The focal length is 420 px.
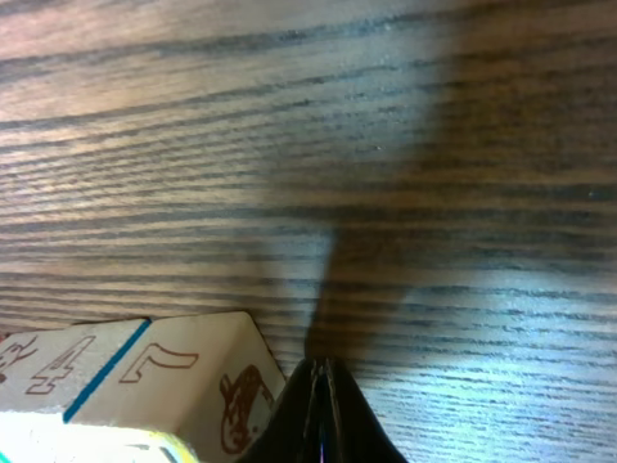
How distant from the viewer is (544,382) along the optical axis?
79 millimetres

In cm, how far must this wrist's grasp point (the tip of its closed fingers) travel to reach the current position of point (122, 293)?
5.3

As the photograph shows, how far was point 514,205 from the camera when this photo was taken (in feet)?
0.208

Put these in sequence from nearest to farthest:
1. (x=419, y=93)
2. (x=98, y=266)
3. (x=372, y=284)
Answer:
(x=419, y=93)
(x=372, y=284)
(x=98, y=266)

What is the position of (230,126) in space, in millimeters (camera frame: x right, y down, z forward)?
(-13, -18, 71)

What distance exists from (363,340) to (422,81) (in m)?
0.053

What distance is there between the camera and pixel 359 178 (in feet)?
0.225

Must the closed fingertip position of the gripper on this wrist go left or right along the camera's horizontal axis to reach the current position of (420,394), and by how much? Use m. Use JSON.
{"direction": "right", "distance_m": 0.022}

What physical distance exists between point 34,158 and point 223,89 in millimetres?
49

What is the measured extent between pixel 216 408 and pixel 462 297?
5.0 cm

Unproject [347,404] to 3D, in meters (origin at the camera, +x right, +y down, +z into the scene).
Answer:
(0.007, 0.029, 0.070)

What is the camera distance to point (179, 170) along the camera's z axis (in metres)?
0.079

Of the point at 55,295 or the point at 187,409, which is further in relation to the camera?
the point at 55,295

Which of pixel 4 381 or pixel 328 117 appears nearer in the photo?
pixel 328 117

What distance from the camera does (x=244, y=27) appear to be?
2.42 inches

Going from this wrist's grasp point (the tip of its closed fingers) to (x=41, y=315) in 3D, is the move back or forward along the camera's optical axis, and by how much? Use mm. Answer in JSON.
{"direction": "forward", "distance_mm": 26}

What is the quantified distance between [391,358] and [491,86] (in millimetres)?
57

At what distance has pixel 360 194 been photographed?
70 millimetres

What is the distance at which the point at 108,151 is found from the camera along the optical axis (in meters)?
0.081

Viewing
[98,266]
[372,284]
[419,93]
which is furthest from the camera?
[98,266]

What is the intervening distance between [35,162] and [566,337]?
4.34 inches

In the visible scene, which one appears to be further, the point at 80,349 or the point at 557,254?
the point at 80,349

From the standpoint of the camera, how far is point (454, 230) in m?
0.069

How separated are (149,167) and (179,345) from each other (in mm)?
38

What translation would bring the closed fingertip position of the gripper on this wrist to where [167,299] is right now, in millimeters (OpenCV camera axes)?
(-36, -18, 5)

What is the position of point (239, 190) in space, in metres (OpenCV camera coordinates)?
(-0.013, -0.007, 0.077)

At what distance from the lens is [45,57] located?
2.94 inches
